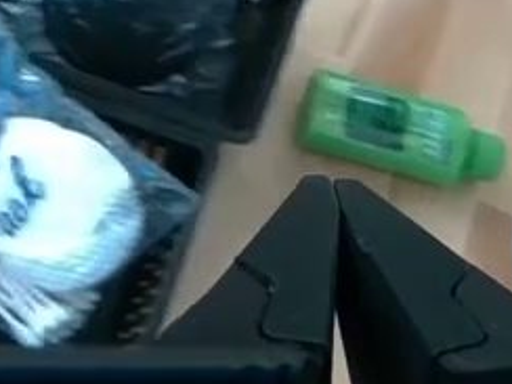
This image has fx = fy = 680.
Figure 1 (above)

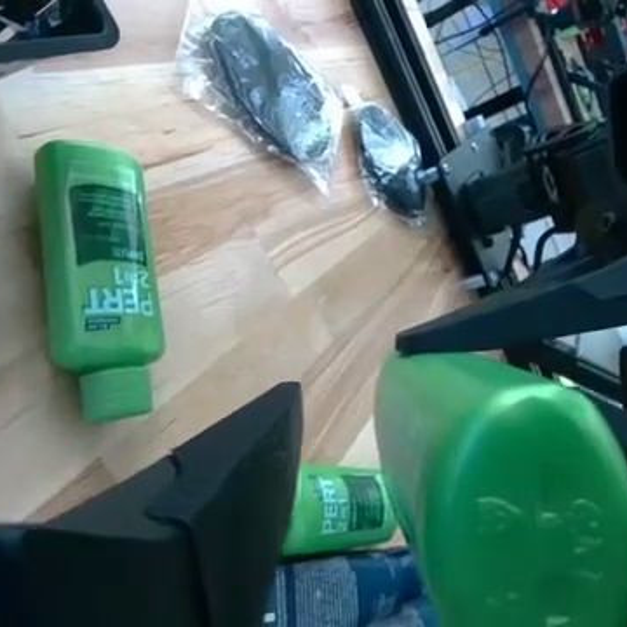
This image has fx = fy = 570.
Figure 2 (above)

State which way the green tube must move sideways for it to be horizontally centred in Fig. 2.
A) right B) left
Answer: A)
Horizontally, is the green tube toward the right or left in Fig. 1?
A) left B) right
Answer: B)
